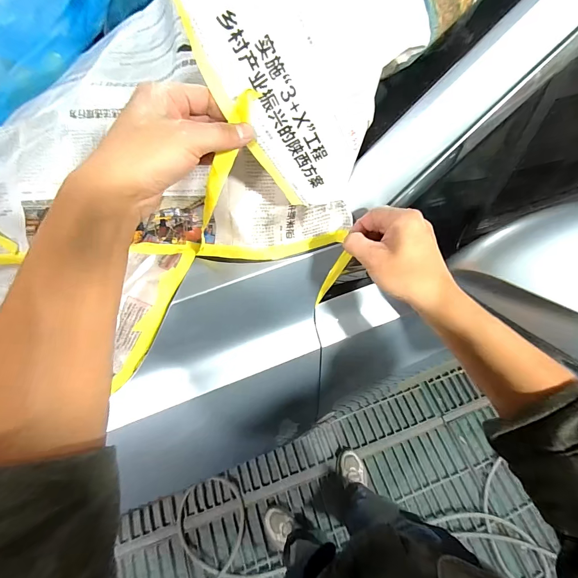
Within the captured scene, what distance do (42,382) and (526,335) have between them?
40.0 centimetres

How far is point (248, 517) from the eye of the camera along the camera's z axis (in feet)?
3.903

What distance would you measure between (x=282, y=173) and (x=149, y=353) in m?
0.260

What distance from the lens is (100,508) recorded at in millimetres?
168

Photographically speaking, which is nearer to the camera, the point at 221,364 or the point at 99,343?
the point at 99,343

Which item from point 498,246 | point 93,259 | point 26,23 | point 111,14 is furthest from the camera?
point 111,14

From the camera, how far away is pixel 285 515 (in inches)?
45.37

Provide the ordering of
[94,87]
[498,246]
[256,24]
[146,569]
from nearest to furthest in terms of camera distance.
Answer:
[256,24] → [498,246] → [94,87] → [146,569]

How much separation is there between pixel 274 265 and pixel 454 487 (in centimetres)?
136.0

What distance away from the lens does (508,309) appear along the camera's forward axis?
12.72 inches

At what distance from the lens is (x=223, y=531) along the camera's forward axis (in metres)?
1.174

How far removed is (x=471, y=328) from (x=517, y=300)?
108 millimetres

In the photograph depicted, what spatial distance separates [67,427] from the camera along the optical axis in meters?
0.172

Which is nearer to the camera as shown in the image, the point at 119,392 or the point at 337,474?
the point at 119,392

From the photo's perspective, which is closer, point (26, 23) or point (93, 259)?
point (93, 259)

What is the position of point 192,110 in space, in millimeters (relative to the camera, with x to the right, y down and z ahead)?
(-74, -137, 241)

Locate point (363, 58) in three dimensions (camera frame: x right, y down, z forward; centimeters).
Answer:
(5.7, -17.8, 24.3)

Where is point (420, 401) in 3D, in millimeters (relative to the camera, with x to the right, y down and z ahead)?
(578, 495, 1384)

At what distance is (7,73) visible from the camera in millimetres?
445

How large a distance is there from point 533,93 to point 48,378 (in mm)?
475

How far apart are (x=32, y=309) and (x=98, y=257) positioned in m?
0.043

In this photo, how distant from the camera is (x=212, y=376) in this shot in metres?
0.415

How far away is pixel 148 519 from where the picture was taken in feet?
3.889
